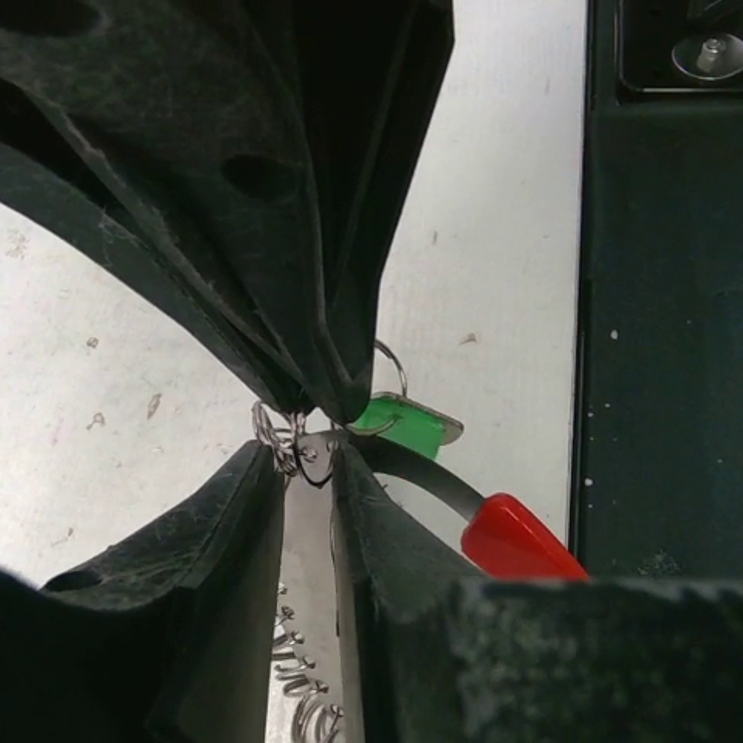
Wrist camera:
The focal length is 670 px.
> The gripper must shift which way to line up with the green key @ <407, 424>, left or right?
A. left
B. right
B
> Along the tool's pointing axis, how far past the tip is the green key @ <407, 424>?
0.7 cm.
